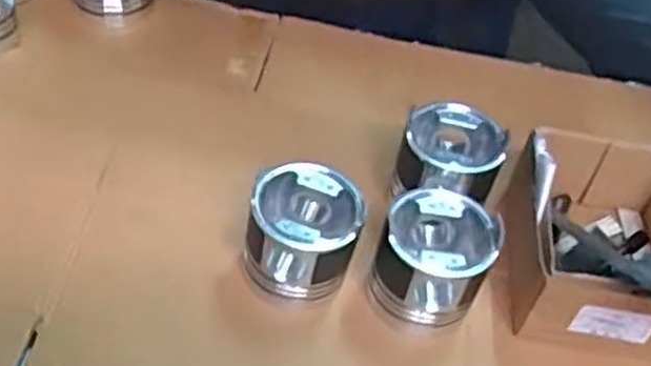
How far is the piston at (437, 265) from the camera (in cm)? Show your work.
Endpoints: (455, 192), (411, 323)
True span: about 12.5 cm
Span in the image = sqrt((455 - 411)^2 + (323 - 192)^2) = 138 px
Focal length: about 760 px
Distance from the camera = focal length * true span / span in the image = 760 * 12.5 / 138 = 68.8 cm
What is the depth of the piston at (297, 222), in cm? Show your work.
Endpoints: (304, 161), (304, 300)
True span: about 12.5 cm
Span in the image = 300 - 161 = 139 px
Distance from the camera = focal length * true span / span in the image = 760 * 12.5 / 139 = 68.3 cm
